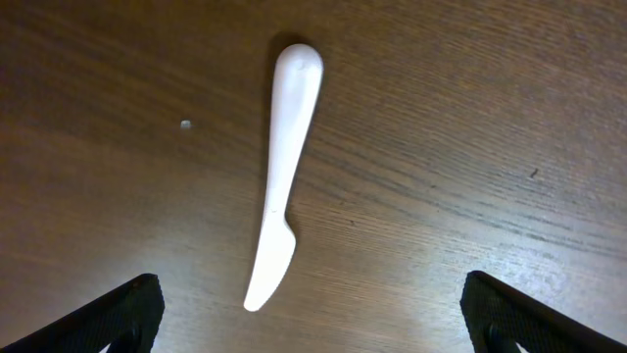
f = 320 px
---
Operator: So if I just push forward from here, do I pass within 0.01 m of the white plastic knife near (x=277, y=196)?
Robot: no
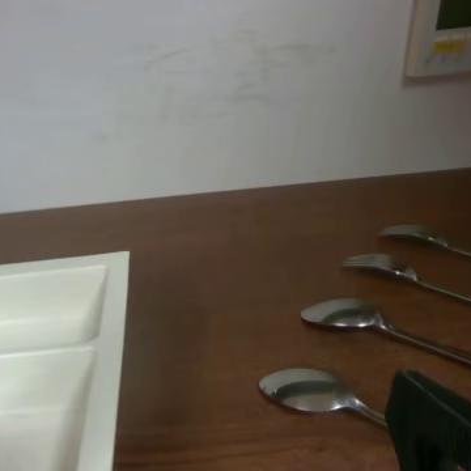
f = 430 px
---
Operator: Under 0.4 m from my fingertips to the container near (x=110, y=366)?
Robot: yes
